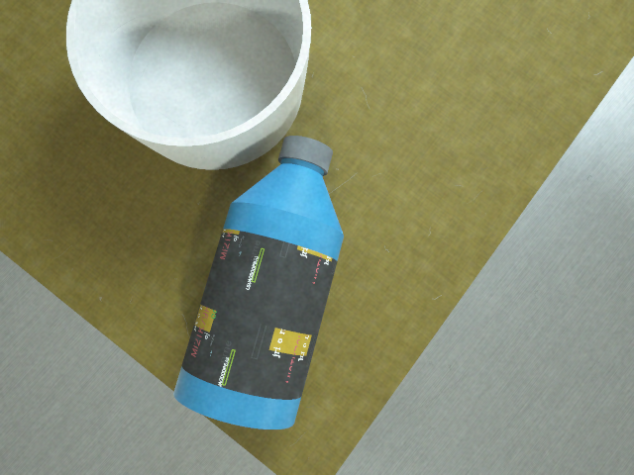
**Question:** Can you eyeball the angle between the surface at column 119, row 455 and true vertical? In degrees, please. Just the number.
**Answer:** 90

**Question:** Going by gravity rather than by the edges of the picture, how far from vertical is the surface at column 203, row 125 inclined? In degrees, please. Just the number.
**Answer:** 90

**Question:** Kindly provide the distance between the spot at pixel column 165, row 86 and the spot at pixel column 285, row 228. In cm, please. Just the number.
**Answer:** 14.8

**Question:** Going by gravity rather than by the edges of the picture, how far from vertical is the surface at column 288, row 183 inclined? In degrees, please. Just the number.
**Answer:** 55

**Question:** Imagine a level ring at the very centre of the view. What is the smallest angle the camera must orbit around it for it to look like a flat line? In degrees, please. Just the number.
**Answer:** 82

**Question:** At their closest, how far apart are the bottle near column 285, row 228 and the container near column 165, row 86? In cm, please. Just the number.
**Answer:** 0.8

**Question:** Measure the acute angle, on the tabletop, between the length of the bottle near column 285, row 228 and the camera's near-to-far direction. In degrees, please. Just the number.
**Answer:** 14

